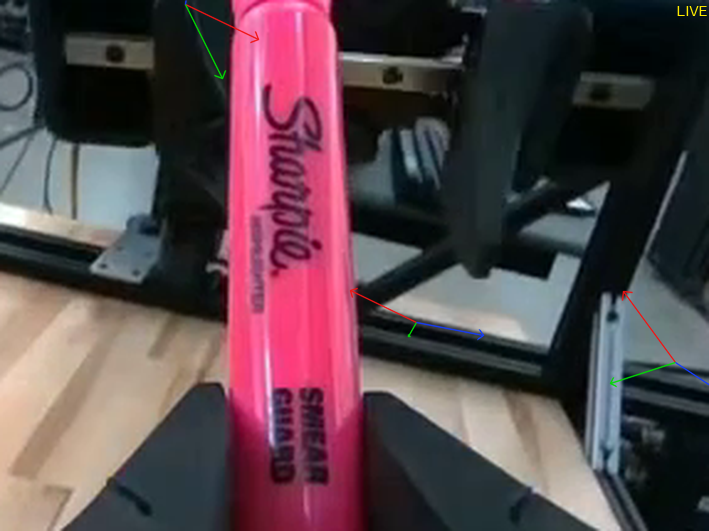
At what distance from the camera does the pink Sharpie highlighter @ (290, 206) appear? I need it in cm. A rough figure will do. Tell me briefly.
Approximately 10 cm.
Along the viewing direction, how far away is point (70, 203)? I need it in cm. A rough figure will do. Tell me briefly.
Close to 128 cm.
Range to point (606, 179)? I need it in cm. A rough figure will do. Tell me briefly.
26 cm.
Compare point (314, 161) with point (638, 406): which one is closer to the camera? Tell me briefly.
I'd say point (314, 161).
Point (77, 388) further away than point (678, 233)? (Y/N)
N
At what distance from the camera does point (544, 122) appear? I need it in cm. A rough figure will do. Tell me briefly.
It's roughly 21 cm from the lens.
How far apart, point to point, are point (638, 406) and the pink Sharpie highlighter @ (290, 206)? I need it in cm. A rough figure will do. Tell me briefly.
roughly 71 cm
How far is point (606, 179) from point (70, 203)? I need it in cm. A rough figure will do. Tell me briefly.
About 117 cm, straight-line.
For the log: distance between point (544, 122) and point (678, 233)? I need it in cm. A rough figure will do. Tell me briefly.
The distance is about 396 cm.
